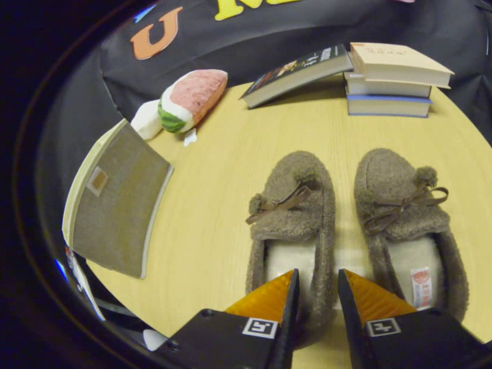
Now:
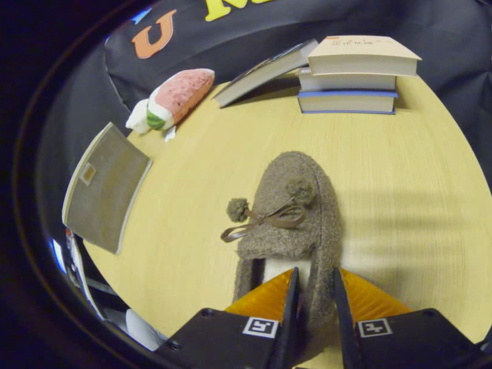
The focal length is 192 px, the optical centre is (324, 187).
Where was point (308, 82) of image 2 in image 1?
[355, 86]
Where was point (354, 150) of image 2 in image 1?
[411, 148]
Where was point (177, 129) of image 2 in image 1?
[197, 131]
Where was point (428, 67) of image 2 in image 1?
hidden
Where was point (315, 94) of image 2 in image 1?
[362, 97]
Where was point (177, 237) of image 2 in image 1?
[243, 247]
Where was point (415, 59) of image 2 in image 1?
[448, 73]
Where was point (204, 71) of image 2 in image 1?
[218, 72]
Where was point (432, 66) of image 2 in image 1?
hidden
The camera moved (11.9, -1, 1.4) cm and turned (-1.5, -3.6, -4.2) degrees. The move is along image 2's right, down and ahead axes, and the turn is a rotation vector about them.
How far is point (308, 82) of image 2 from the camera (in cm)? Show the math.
In image 1: (355, 86)
Lens distortion: too large to triangulate
Depth ~ 27.7 cm
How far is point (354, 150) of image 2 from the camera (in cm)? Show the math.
In image 1: (411, 148)
Lens distortion: too large to triangulate
Depth ~ 25.0 cm
